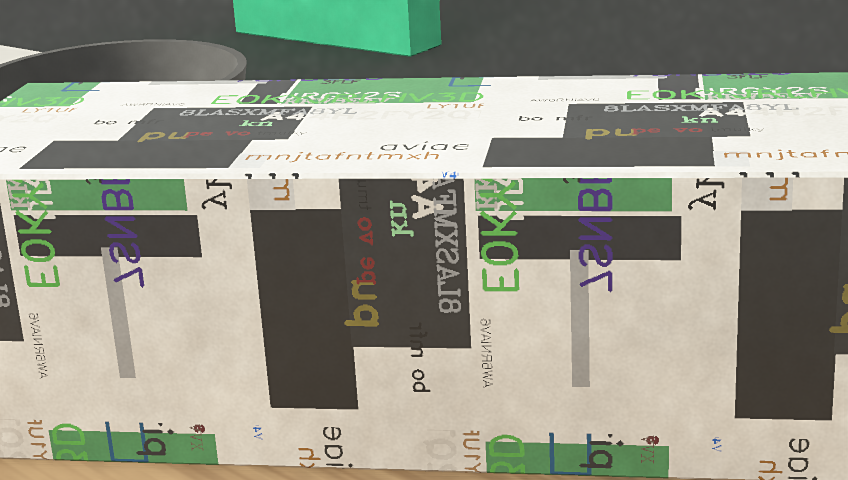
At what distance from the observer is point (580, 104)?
296mm

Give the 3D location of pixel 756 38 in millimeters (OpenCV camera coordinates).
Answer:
(719, -436, 3085)

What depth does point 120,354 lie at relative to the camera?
284 millimetres

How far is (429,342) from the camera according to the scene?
10.74 inches

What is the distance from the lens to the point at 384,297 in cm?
27.1

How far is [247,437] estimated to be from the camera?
287 millimetres

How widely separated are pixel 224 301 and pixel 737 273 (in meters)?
0.10

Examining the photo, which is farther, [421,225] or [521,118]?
[521,118]

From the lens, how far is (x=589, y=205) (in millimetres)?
258

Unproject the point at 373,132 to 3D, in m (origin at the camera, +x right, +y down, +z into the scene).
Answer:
(-0.010, -0.022, 0.286)

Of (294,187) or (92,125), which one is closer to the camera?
(294,187)

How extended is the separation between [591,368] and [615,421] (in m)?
0.01

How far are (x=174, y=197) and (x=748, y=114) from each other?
0.374ft

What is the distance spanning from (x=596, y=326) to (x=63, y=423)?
11.1 centimetres

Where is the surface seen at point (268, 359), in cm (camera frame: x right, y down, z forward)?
(-3.0, 2.3, 27.9)

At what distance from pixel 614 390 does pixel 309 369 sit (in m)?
0.06

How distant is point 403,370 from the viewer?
10.86 inches

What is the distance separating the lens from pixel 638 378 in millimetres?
269

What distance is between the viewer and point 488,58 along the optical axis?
3.05 m
